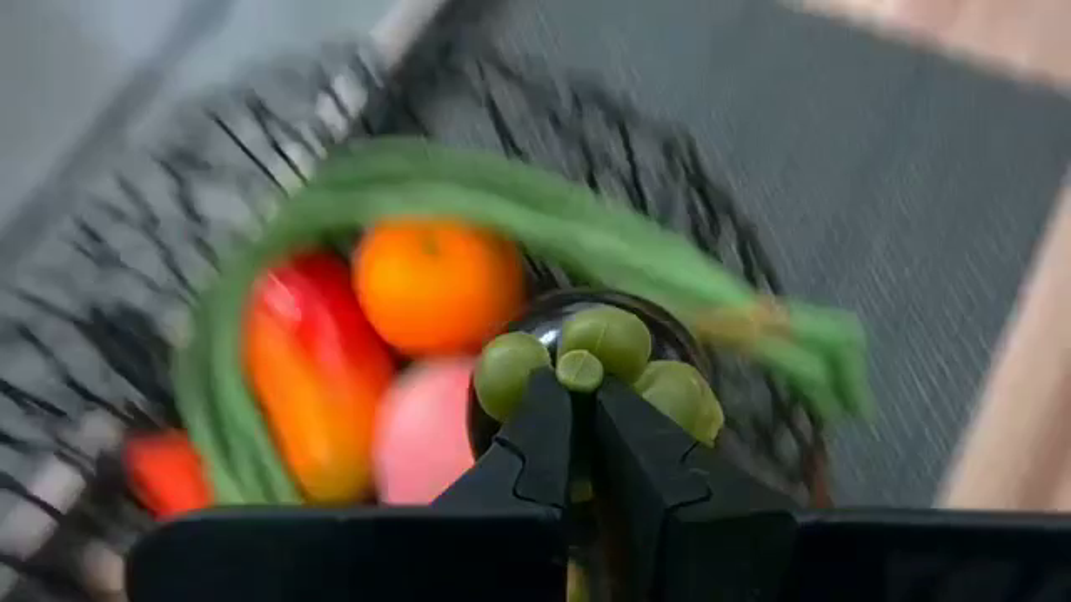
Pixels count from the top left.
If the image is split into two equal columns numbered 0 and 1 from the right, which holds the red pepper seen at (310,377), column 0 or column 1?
column 1
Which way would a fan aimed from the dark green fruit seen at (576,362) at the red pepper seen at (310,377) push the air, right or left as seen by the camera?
left
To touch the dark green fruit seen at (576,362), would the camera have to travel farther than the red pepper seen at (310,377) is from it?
no
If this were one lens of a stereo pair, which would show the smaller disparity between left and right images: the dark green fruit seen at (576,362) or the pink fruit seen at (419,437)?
the pink fruit
